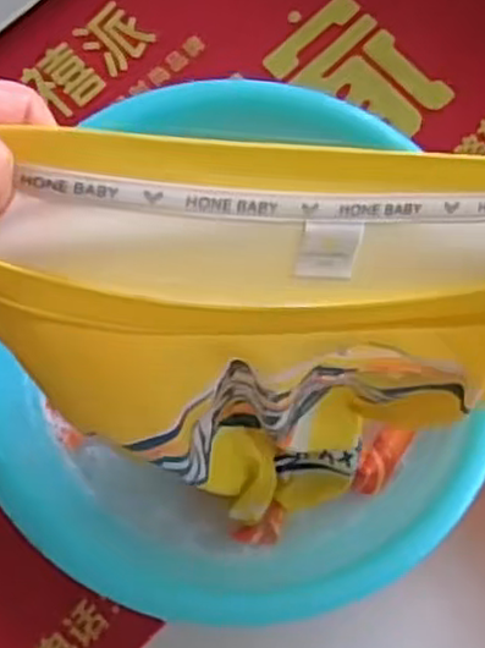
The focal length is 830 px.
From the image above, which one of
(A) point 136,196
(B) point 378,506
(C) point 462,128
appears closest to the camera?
(A) point 136,196

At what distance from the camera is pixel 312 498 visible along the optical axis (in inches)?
24.15

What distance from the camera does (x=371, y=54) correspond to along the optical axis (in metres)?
0.787

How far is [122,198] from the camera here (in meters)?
0.255

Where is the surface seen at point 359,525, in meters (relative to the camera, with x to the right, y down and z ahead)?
(0.085, 0.146, 0.595)

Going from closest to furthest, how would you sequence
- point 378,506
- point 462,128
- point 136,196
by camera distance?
point 136,196 < point 378,506 < point 462,128

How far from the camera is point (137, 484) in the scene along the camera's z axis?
0.622m

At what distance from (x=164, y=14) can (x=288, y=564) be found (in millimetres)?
521

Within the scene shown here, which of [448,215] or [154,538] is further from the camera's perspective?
[154,538]

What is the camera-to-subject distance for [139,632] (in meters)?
0.652

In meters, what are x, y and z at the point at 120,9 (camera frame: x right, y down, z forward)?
(-0.113, -0.293, 0.795)

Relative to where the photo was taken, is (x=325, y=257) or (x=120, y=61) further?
(x=120, y=61)

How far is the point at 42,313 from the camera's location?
0.894ft

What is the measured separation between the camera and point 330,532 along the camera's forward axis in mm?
601

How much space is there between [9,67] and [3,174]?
0.590 metres

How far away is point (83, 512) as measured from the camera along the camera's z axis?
0.582 meters

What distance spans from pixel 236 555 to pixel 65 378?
326 millimetres

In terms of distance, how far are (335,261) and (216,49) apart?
1.855 ft

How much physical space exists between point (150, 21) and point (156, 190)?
23.42 inches

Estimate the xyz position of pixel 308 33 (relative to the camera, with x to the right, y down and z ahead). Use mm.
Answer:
(63, -273, 792)

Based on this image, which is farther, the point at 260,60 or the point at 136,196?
the point at 260,60

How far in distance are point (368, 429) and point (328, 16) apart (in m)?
0.413

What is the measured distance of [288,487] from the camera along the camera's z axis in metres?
0.618
